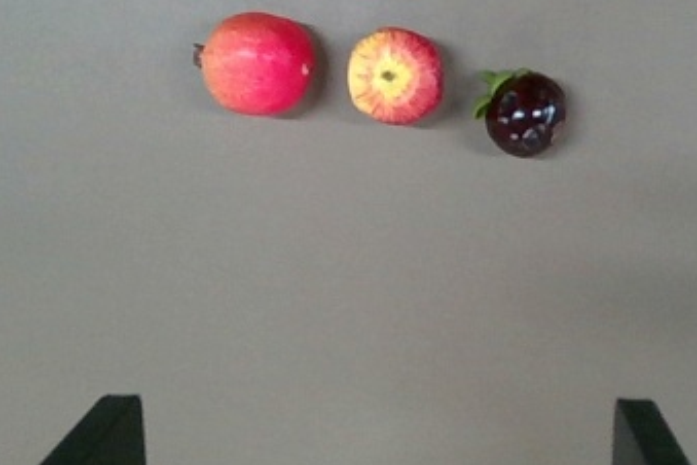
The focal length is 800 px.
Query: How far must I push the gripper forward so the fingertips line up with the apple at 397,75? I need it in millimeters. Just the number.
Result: 395
